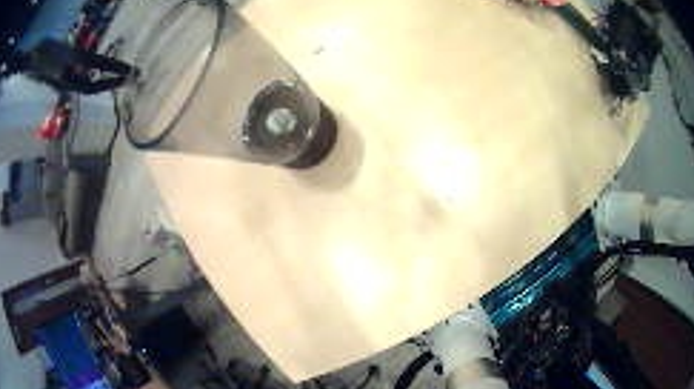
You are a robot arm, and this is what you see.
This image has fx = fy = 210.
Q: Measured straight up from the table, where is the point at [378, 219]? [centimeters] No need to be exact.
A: About 0 cm
